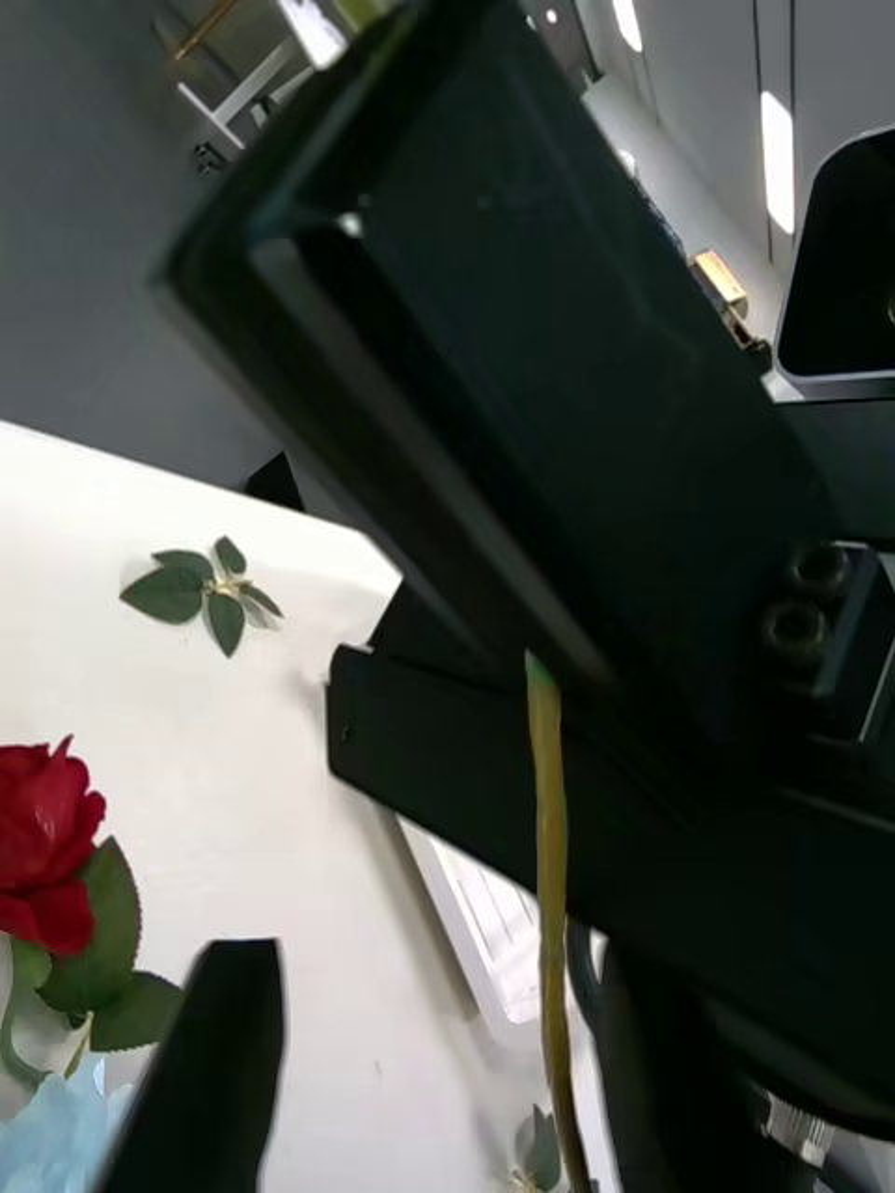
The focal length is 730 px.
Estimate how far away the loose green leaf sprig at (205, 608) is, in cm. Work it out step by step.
Actual span ≈ 9.3 cm
Opposite edges: (162, 552), (237, 648)
Span in pixels = sqrt((237 - 162)^2 + (648 - 552)^2) = 122 px
Depth = focal length * actual span / span in pixels = 730 * 9.3 / 122 = 55.6 cm
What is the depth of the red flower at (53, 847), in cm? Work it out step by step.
Actual span ≈ 8.1 cm
Opposite edges: (53, 750), (53, 953)
Span in pixels = 953 - 750 = 203 px
Depth = focal length * actual span / span in pixels = 730 * 8.1 / 203 = 29.1 cm
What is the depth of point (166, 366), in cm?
243.6
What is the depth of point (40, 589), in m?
0.443
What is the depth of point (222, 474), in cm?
235.6
